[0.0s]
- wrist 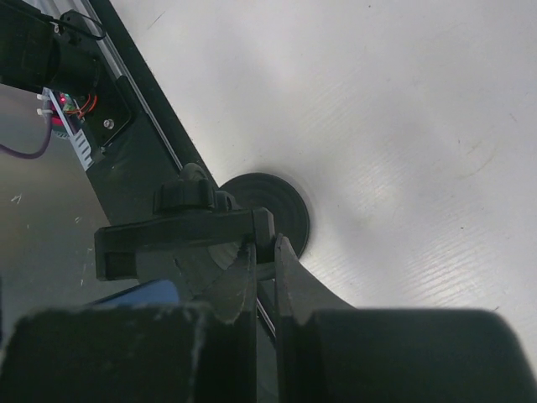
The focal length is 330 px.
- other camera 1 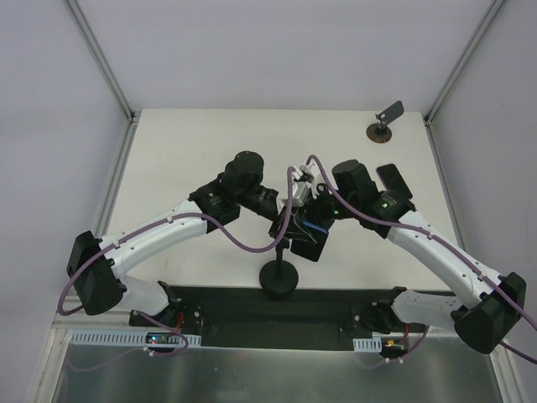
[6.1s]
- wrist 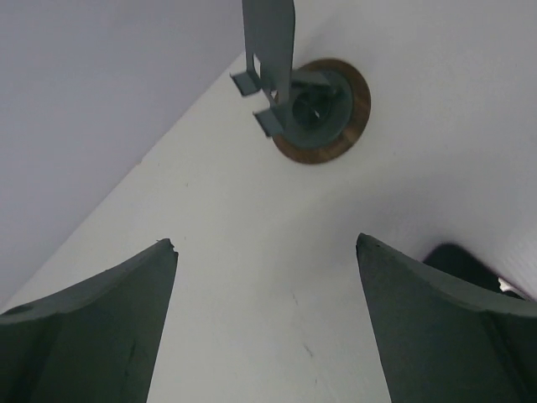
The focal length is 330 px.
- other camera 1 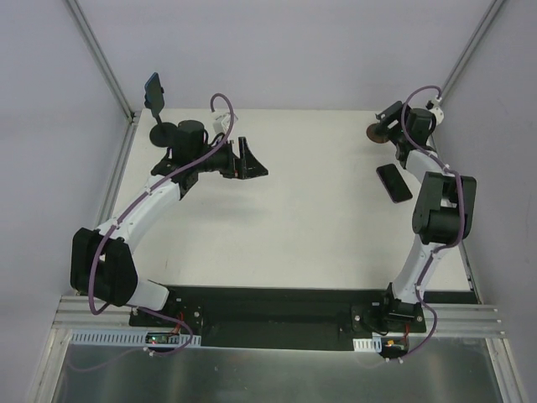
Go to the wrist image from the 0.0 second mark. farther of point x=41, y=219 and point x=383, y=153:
Point x=41, y=219.
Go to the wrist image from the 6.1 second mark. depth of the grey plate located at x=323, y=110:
11.0 inches.
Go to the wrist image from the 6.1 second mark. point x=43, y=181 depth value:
15.4 inches.
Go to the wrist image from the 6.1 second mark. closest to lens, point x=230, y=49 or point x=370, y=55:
Point x=370, y=55.
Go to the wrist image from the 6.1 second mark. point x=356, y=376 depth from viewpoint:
9.7 inches.
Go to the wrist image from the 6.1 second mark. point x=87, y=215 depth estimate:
18.6 inches.
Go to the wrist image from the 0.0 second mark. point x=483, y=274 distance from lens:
11.1 inches.
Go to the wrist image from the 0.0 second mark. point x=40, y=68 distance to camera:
13.7 inches.
